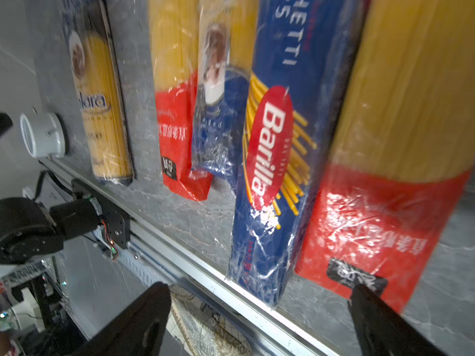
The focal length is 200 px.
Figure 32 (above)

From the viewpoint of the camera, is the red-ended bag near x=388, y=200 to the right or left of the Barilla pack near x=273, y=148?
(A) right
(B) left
(A) right
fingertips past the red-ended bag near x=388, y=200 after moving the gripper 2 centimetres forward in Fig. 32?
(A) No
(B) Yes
(A) No
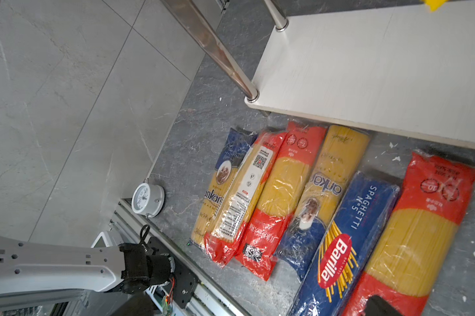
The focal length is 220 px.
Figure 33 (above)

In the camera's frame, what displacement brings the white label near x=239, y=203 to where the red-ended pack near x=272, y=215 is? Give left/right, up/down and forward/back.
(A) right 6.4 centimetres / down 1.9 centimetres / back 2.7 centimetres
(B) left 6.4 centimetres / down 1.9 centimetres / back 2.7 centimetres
(A) right 6.4 centimetres / down 1.9 centimetres / back 2.7 centimetres
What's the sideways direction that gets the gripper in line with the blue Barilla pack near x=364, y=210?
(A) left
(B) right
(B) right
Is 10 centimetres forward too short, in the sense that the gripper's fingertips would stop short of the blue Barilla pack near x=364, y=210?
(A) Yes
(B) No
(A) Yes
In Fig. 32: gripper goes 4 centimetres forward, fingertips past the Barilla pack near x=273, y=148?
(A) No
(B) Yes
(A) No
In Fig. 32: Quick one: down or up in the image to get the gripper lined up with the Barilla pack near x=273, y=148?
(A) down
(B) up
(B) up
